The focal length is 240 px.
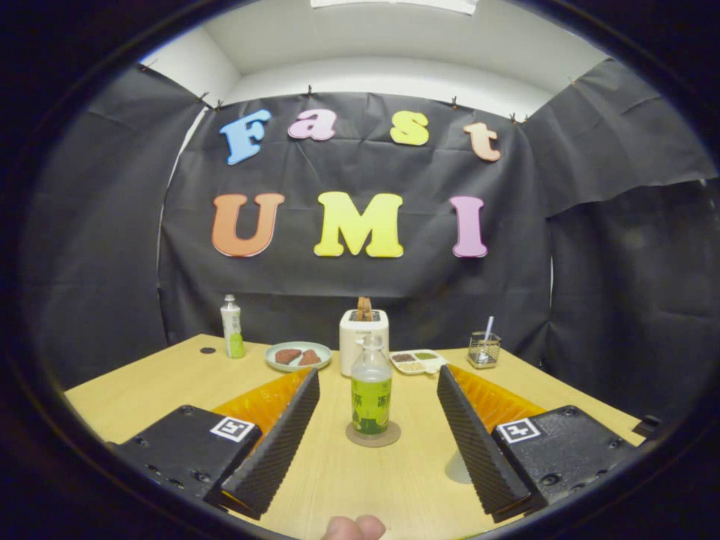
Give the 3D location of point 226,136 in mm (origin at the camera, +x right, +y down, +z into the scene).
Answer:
(-677, -740, 857)

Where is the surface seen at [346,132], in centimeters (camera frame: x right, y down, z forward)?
(-8.0, -70.6, 91.4)

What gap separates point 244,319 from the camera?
824mm

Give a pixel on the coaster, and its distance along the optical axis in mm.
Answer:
(373, 435), 296 mm

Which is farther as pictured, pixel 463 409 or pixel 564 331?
pixel 564 331

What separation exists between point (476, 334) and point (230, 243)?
0.935m

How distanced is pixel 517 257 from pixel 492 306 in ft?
0.909

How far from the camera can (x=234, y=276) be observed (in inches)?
32.69

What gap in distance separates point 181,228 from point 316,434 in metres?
0.983

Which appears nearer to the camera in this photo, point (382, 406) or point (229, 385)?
point (382, 406)

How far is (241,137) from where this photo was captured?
2.840ft

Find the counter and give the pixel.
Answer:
(145,390)

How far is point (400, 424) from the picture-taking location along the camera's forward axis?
338 millimetres

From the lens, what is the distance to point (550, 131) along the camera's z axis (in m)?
0.688

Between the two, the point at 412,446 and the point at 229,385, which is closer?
the point at 412,446

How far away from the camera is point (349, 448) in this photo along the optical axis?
27.0cm

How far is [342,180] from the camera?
2.995 ft

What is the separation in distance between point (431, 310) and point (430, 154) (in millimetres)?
769

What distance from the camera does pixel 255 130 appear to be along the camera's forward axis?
2.876 feet
